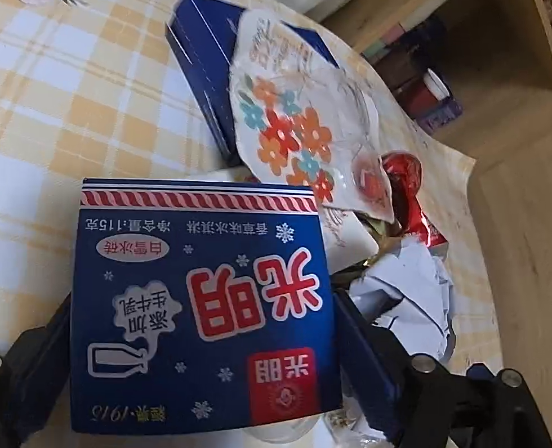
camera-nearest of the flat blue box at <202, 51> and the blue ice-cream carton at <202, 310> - the blue ice-cream carton
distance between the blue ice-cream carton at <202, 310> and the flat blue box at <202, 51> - 0.152 m
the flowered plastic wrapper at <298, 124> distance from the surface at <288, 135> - 0.013 m
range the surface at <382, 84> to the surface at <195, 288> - 0.527 m
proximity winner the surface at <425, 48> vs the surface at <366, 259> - the surface at <366, 259>
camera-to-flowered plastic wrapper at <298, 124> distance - 0.185 m
